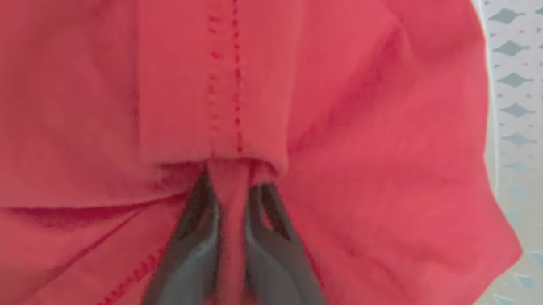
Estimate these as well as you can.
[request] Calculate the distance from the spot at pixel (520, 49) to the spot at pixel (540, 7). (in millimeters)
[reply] It comes to 15 mm.
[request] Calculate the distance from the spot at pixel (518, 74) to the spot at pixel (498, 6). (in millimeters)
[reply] It comes to 25 mm.
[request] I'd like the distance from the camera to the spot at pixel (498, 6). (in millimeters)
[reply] I'd estimate 144 mm.
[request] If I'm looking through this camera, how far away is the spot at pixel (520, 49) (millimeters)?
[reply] I'd say 143 mm.
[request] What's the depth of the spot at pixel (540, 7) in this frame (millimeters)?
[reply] That's 134 mm.
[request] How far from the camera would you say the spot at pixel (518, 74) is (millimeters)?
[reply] Somewhere near 146 mm.
